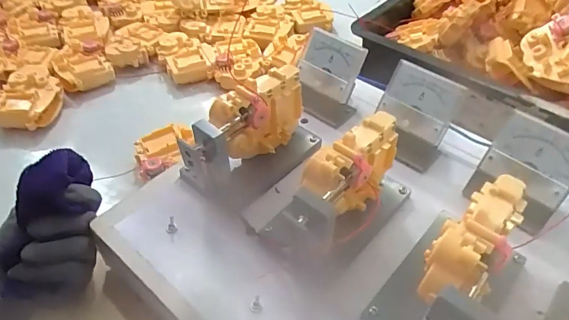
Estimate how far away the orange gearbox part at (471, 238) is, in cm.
25.9
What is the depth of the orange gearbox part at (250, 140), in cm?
36.2
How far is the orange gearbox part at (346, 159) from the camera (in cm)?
32.1
